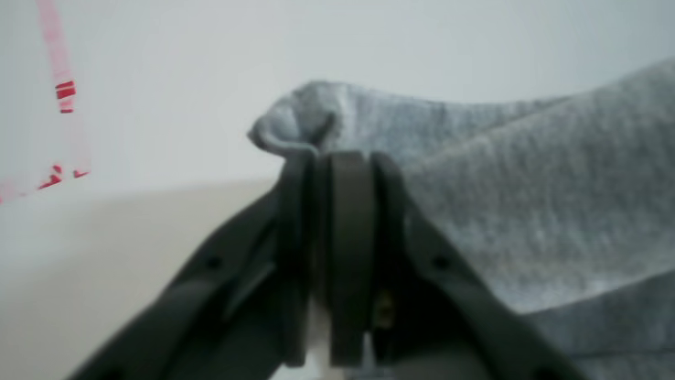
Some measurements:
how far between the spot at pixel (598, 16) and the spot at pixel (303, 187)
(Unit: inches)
5.4 inches

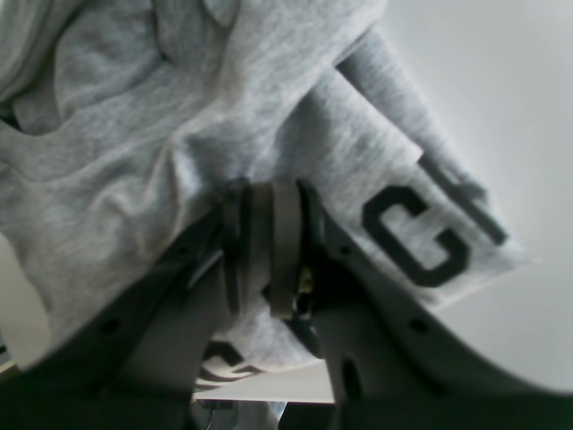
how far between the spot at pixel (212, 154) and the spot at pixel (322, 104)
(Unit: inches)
1.7 inches

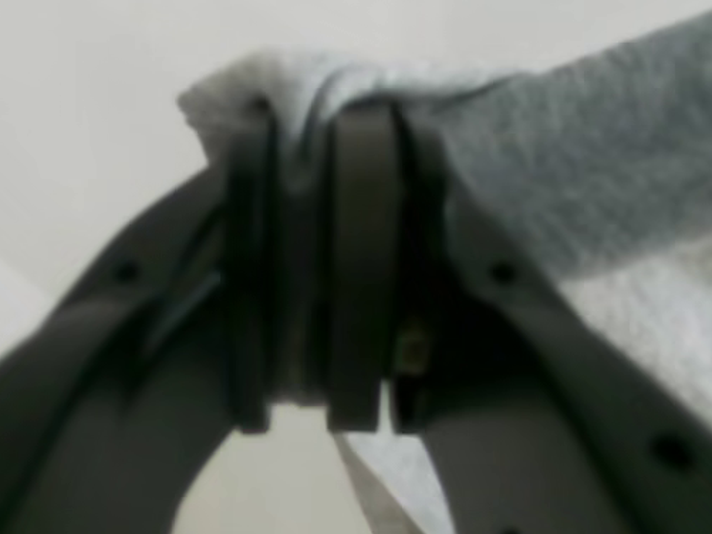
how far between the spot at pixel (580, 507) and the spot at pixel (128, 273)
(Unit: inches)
2.0 inches

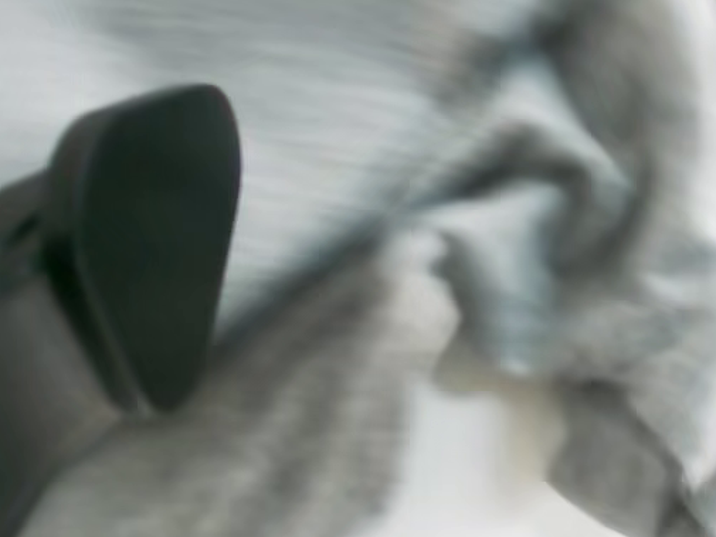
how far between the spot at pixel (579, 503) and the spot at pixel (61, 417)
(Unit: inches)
5.3 inches

